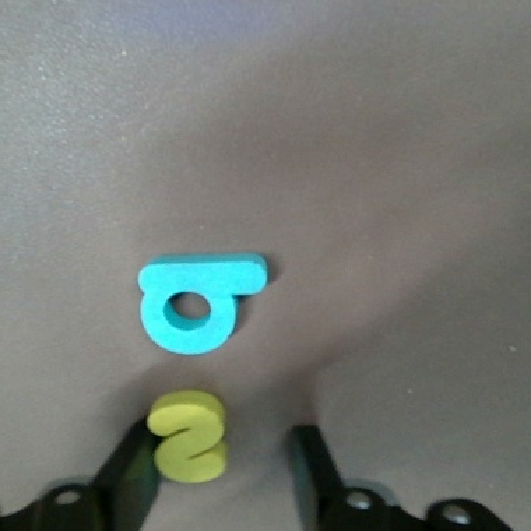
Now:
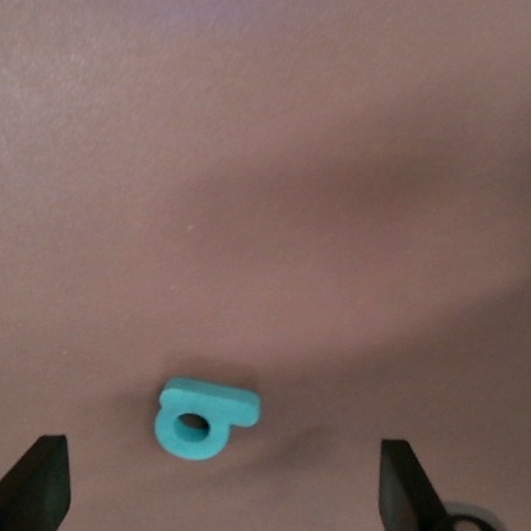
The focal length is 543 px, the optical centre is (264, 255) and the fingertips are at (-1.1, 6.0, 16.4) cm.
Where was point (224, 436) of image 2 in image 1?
[230, 313]
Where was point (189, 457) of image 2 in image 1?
[191, 351]
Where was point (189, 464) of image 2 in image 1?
[191, 359]
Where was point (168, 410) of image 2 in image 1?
[153, 293]
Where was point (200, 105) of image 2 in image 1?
out of view
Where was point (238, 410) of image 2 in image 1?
[240, 273]
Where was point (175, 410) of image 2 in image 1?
[162, 291]
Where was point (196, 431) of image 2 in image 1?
[194, 318]
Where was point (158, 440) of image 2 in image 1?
[149, 336]
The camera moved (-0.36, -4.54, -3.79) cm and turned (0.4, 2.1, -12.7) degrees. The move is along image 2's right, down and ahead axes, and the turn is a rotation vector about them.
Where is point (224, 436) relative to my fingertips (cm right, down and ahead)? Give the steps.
Same point in image 1: (230, 313)
Lens distortion: small
Without the rotation = (230, 313) rotated by (-0.4, -2.1, 12.7) degrees = (198, 306)
Shift in y = 306 − 436 = -130 px
Pixels from centre = 306 − 255 = 51 px
Depth = (focal length × move down − pixels from centre × move ahead) ÷ shift = (543 × (-4.54) − 51 × (-3.79)) ÷ (-130) = (-2465.22 − (-193.29)) ÷ (-130) = -2271.93 ÷ (-130) = 17.5 cm
Right of the camera = (x − centre x) × depth ÷ focal length = (224 − 264) × 17.5 ÷ 543 = -1.3 cm
Down from the camera = (y − centre y) × depth ÷ focal length = (436 − 255) × 17.5 ÷ 543 = 5.8 cm
Offset = (right, down, depth) − fingertips = (-1.3, 5.8, 17.5) − (-1.1, 6.0, 16.4) = (-0.2, -0.2, 1.1) cm
Would the fingertips close on that exact spot? maybe
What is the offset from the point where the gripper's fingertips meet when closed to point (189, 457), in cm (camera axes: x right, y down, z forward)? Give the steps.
Same point in image 1: (191, 351)
Lens distortion: small
Without the rotation = (191, 351) rotated by (-0.4, -2.1, 12.7) degrees = (151, 335)
Shift in y = 335 − 457 = -122 px
Pixels from centre = 335 − 255 = 80 px
Depth = (focal length × move down − pixels from centre × move ahead) ÷ shift = (543 × (-4.54) − 80 × (-3.79)) ÷ (-122) = (-2465.22 − (-303.2)) ÷ (-122) = -2162.02 ÷ (-122) = 17.7 cm
Right of the camera = (x − centre x) × depth ÷ focal length = (189 − 264) × 17.7 ÷ 543 = -2.4 cm
Down from the camera = (y − centre y) × depth ÷ focal length = (457 − 255) × 17.7 ÷ 543 = 6.6 cm
Offset = (right, down, depth) − fingertips = (-2.4, 6.6, 17.7) − (-1.1, 6.0, 16.4) = (-1.3, 0.6, 1.3) cm
Would the fingertips close on that exact spot? maybe
